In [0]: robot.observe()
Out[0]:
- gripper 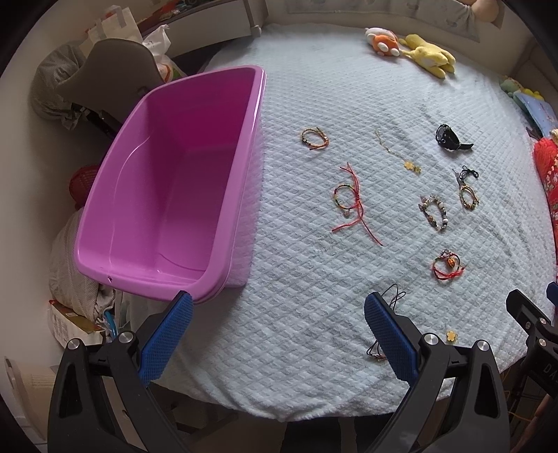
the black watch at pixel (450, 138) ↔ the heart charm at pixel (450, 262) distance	30.7 centimetres.
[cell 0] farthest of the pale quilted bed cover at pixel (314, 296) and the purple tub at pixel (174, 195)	The purple tub.
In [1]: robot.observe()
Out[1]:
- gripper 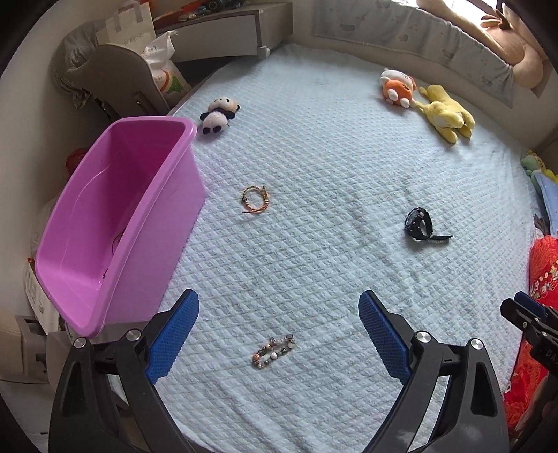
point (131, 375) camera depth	4.8 centimetres.
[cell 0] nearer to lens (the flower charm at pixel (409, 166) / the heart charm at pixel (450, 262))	The heart charm.
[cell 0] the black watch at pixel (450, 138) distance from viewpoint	35.4 centimetres.
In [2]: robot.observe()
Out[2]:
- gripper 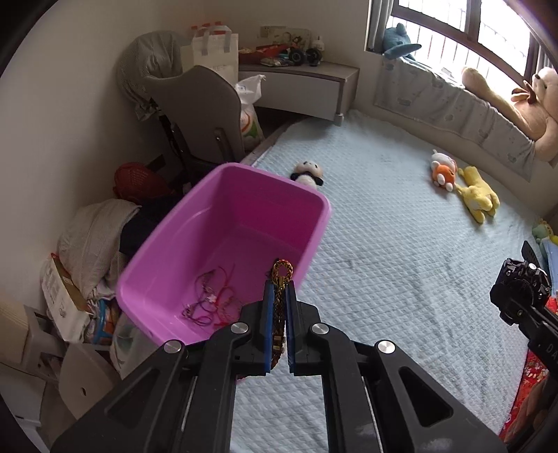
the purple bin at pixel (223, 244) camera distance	53.0 centimetres.
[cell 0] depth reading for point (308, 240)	35.4 centimetres.
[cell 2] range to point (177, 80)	49.3 centimetres.
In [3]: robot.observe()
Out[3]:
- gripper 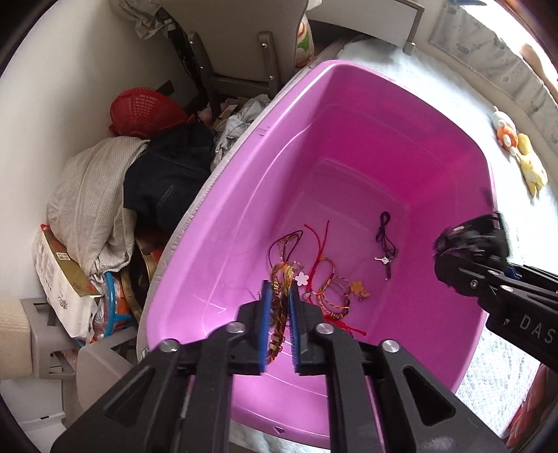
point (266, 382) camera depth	14.6 centimetres.
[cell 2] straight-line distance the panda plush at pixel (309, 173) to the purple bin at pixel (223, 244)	33.2 centimetres.
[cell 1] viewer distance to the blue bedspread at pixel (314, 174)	45.0 centimetres.
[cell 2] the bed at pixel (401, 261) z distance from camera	50.9 centimetres.
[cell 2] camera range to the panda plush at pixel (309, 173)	63.4 centimetres.
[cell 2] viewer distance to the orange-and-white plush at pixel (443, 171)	64.7 centimetres.
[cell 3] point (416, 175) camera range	27.7 centimetres.
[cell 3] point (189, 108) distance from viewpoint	103.1 centimetres.
